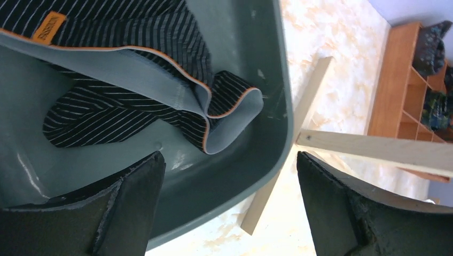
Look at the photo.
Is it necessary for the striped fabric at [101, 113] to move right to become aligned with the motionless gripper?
yes

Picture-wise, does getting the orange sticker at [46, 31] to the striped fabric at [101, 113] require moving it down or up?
down

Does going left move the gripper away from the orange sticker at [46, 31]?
no

